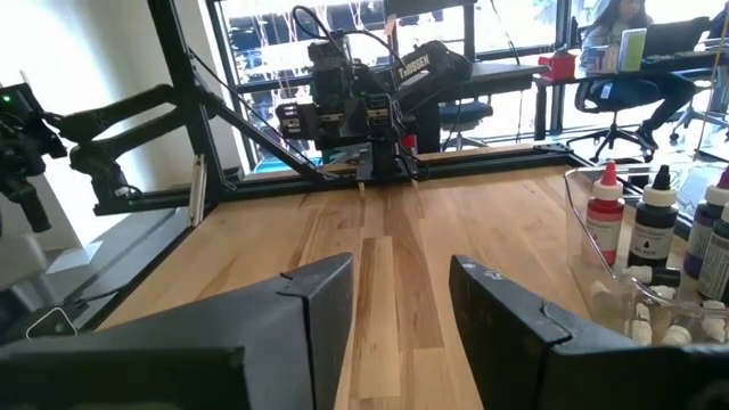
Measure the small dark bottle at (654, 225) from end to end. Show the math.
Physical size ≈ 10.6 cm
Endpoints: (646, 266), (666, 165)
Apparent size = √((666 - 646)² + (266 - 165)²) = 103 px
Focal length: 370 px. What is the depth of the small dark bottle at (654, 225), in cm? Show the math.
Distance = focal length · physical size / apparent size = 370 · 10.6 / 103 = 38.1 cm
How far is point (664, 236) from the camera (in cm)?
36.9
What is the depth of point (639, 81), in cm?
250.3
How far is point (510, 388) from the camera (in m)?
0.070
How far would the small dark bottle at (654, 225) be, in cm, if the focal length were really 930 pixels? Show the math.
Distance = focal length · physical size / apparent size = 930 · 10.6 / 103 = 95.7 cm
